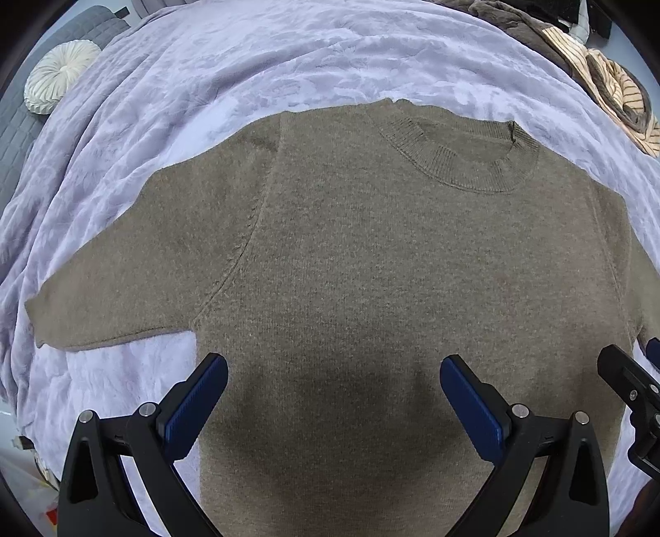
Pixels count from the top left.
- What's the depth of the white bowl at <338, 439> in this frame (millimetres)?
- I can't tell, because I don't see any white bowl.
- Guess how far the ribbed collar is from the lens. Answer in millimetres.
- 180 millimetres.
- Of point <393, 100> and the brown knit sweater at <370, 269>, which has the smaller depth?
- The brown knit sweater at <370, 269>.
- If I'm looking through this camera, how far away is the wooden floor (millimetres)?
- No wooden floor in view, so I can't say.
